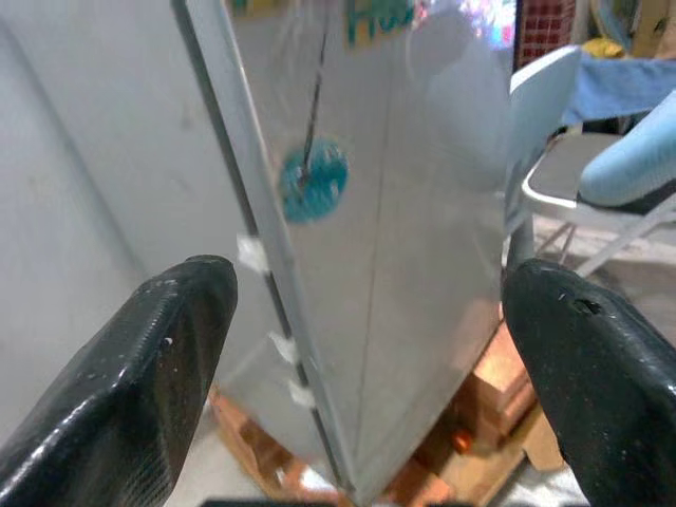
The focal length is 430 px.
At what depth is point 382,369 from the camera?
0.50 meters

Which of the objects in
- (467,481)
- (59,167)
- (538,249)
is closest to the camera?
(59,167)

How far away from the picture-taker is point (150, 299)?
0.07 meters

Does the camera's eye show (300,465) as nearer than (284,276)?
No

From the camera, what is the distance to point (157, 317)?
66 millimetres

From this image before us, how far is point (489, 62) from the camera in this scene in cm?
50.7

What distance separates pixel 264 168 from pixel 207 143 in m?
0.05

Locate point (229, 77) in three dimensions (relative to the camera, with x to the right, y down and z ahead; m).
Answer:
(-0.069, -0.108, 0.265)

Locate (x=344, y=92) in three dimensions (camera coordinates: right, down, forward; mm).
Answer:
(3, -122, 327)

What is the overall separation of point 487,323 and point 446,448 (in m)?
0.27

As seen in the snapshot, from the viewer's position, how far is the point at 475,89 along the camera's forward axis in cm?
49.7

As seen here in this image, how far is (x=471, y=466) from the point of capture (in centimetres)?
78.8

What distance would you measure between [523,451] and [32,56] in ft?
3.04

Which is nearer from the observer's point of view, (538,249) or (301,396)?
(301,396)

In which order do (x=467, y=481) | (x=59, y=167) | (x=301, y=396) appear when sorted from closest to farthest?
(x=301, y=396), (x=59, y=167), (x=467, y=481)

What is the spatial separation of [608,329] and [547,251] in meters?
1.25

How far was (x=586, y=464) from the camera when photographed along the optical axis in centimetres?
7.0

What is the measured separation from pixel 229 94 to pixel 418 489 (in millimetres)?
704

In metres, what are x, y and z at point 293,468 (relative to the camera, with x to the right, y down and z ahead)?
(-0.076, 0.342, 0.672)

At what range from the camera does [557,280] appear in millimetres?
84

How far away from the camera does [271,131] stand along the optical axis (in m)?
0.29

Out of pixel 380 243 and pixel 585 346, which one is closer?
pixel 585 346
